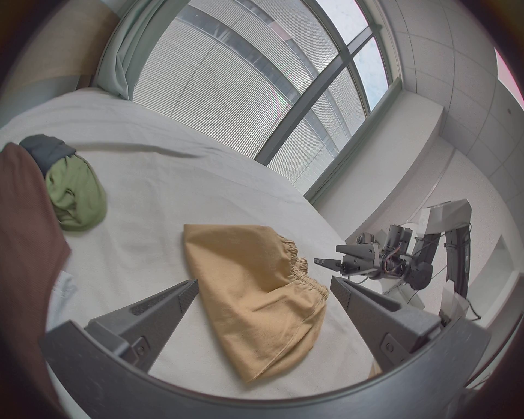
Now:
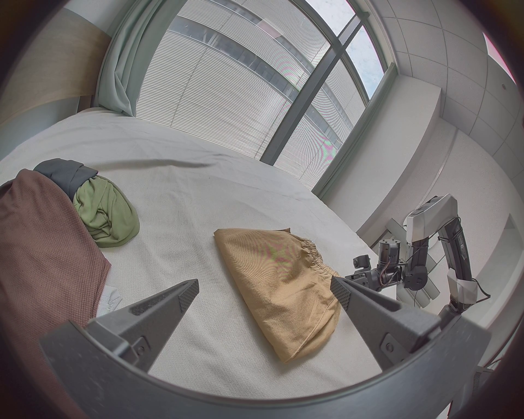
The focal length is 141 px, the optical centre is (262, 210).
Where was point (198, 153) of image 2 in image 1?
[188, 144]
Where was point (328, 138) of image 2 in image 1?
[325, 146]
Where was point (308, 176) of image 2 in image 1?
[301, 181]
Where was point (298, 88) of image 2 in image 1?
[301, 93]
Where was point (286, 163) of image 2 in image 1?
[280, 166]
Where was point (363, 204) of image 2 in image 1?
[353, 214]
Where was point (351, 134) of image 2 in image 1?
[348, 144]
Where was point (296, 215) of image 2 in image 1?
[283, 219]
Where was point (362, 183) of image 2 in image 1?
[355, 193]
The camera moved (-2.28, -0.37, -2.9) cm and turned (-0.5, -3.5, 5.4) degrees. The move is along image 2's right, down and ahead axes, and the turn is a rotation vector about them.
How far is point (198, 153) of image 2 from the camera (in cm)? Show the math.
In image 1: (188, 144)
Lens distortion: too large to triangulate
Estimated depth ≈ 61.7 cm
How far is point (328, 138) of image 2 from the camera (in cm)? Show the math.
In image 1: (325, 146)
Lens distortion: too large to triangulate
Estimated depth ≈ 159.7 cm
